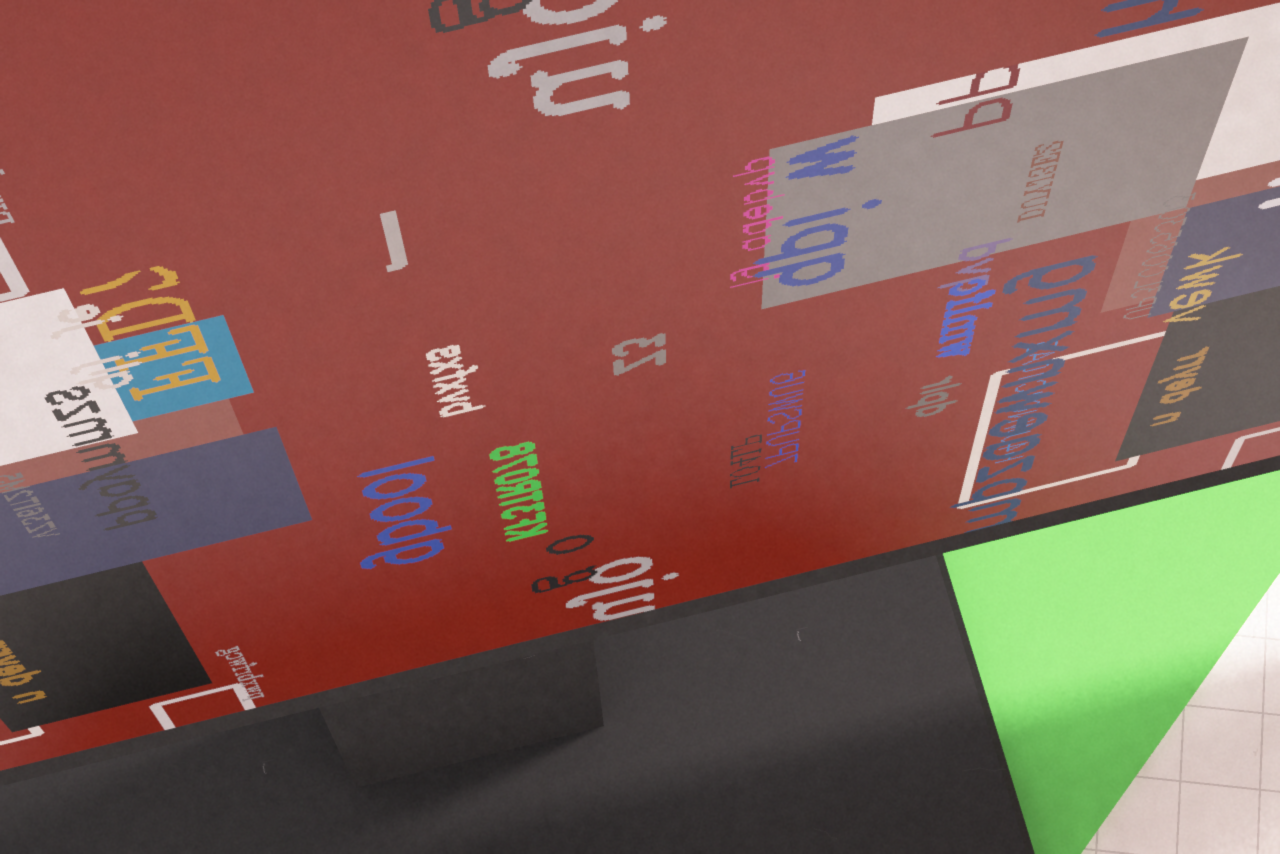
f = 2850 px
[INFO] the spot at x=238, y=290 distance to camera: 35.2 centimeters.
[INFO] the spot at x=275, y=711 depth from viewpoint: 51.7 centimeters.
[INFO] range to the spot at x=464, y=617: 49.2 centimeters.
